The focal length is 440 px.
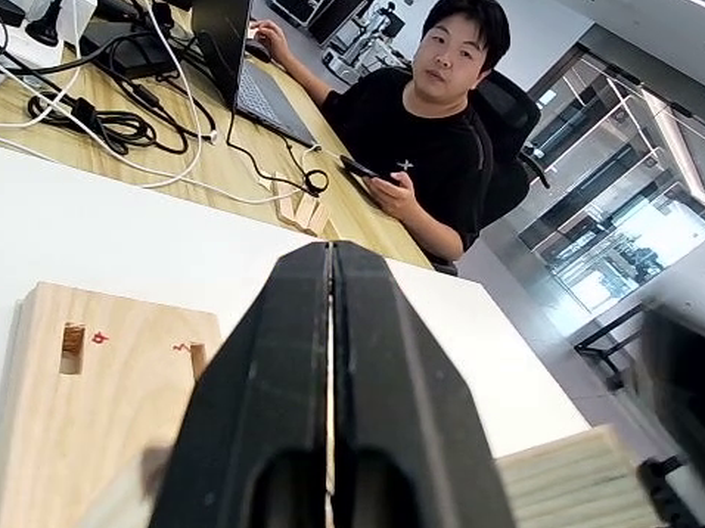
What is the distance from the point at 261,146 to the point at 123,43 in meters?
0.259

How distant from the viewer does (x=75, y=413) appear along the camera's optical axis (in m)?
0.254

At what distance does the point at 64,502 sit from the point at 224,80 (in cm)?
76.3

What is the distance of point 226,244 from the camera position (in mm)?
503

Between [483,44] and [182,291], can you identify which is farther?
[483,44]

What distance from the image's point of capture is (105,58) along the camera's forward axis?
0.585m

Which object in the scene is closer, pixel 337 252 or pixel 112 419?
pixel 337 252

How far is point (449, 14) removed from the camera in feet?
3.063

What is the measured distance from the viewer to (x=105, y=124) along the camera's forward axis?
19.87 inches

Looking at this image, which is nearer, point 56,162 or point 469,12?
point 56,162

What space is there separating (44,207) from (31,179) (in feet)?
0.112

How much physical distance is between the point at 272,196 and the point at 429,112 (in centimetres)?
55.3

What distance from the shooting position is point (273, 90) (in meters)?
1.059

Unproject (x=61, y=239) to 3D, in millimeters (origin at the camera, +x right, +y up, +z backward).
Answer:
(-235, 20, -351)

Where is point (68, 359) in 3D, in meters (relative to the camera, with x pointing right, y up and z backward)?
(-0.178, -0.060, -0.277)

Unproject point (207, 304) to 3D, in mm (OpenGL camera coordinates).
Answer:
(-138, -38, -418)

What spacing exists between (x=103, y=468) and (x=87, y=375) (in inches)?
2.30

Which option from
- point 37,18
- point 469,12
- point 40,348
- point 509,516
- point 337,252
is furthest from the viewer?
point 469,12

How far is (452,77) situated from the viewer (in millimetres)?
971

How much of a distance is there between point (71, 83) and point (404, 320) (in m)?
0.546

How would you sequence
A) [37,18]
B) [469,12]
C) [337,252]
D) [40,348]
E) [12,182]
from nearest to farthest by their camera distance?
1. [337,252]
2. [40,348]
3. [12,182]
4. [37,18]
5. [469,12]

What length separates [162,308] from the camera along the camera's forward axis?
13.35 inches

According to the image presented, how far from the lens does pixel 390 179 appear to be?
1.011 m
